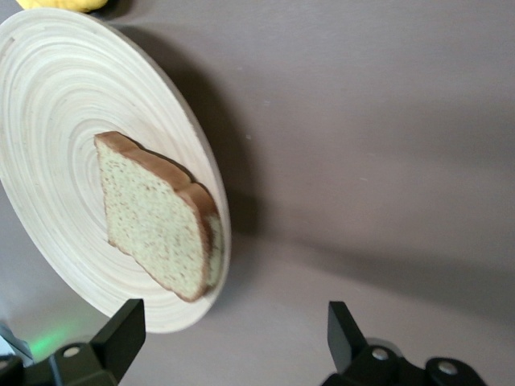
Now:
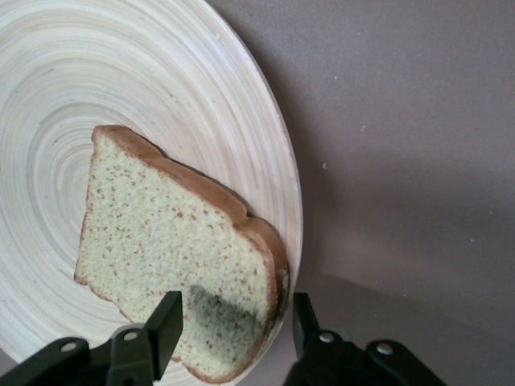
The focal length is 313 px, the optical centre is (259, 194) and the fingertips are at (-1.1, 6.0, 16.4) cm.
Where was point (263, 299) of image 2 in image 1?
[199, 238]
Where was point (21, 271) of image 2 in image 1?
[81, 243]
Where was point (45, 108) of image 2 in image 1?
[69, 127]
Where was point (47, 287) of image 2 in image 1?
[98, 252]
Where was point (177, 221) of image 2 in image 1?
[147, 192]
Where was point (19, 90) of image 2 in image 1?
[52, 117]
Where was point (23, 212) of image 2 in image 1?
[74, 201]
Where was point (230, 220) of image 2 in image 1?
[171, 187]
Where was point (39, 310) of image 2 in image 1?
[96, 268]
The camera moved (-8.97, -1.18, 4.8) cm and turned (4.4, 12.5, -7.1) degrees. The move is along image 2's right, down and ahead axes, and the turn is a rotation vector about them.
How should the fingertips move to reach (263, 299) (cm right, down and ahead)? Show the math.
Match in image 1: (199, 238)
Lens distortion: small
Corrected for the turn = (199, 238) rotated by (-4.4, -12.5, 7.1) degrees = (115, 254)
Shift in x = 115 − 263 = -148 px
Pixels from centre = 115 − 259 = -144 px
Depth = (focal length × move right − pixels from centre × move ahead) / shift = (313 × (-8.97) − (-144) × 4.8) / (-148) = (-2807.61 − (-691.2)) / (-148) = -2116.41 / (-148) = 14.3 cm
Right of the camera = (x − centre x) × depth / focal length = (263 − 259) × 14.3 / 313 = 0.2 cm
Down from the camera = (y − centre y) × depth / focal length = (299 − 194) × 14.3 / 313 = 4.8 cm
Offset = (right, down, depth) − fingertips = (0.2, 4.8, 14.3) − (-1.1, 6.0, 16.4) = (1.3, -1.2, -2.1) cm
Between the fingers? maybe
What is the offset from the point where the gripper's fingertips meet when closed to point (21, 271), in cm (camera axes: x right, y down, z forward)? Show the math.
Match in image 1: (81, 243)
Lens distortion: small
Corrected for the turn = (81, 243) rotated by (-4.4, -12.5, 7.1) degrees = (-35, 247)
Shift in x = -35 − 21 = -56 px
Pixels from centre = -35 − 259 = -294 px
Depth = (focal length × move right − pixels from centre × move ahead) / shift = (313 × (-8.97) − (-294) × 4.8) / (-56) = (-2807.61 − (-1411.2)) / (-56) = -1396.41 / (-56) = 24.9 cm
Right of the camera ≈ -19.2 cm
Down from the camera ≈ 6.3 cm
Offset = (right, down, depth) − fingertips = (-19.2, 6.3, 24.9) − (-1.1, 6.0, 16.4) = (-18.1, 0.3, 8.5) cm
Between the fingers? no
